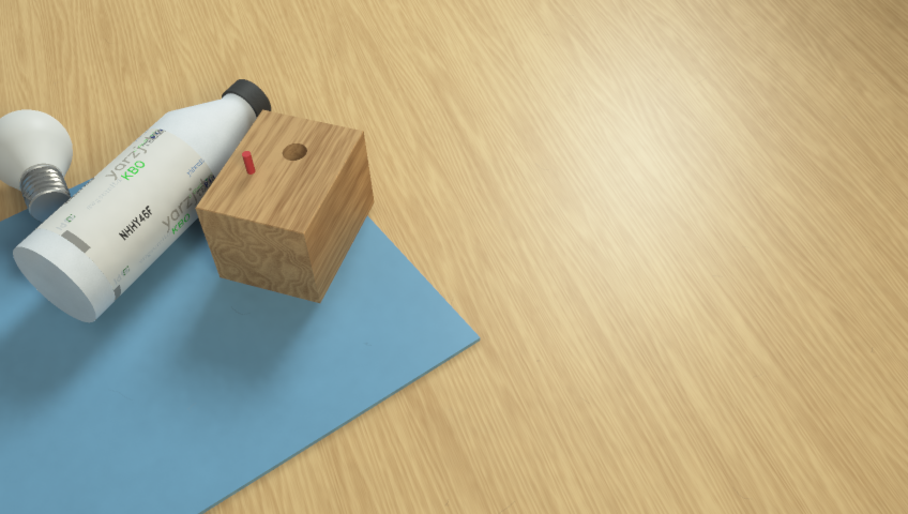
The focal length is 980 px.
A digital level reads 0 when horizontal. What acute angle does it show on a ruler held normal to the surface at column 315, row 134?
90°

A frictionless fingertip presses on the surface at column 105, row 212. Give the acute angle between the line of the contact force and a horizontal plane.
68°

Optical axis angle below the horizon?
50°

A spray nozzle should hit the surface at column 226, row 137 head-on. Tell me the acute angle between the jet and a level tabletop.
31°

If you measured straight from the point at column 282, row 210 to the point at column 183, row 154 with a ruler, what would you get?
3 inches

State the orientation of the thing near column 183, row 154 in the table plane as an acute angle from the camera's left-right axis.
59°

